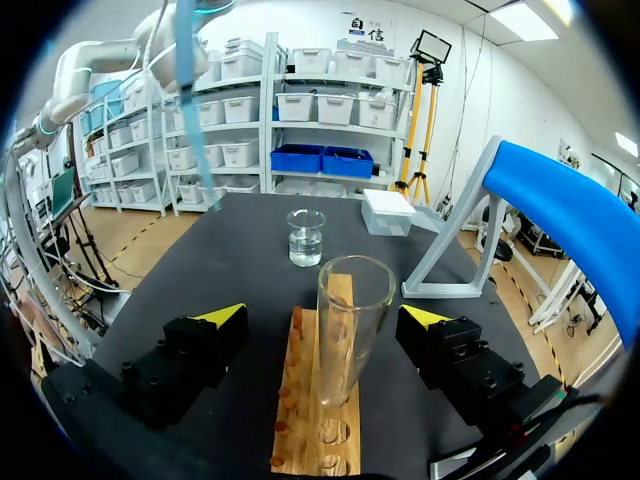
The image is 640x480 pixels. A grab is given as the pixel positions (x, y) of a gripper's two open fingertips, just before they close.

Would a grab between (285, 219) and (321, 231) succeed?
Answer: No

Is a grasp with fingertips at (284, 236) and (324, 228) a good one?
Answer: Yes

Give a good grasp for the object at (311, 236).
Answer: [[281, 233], [329, 233]]

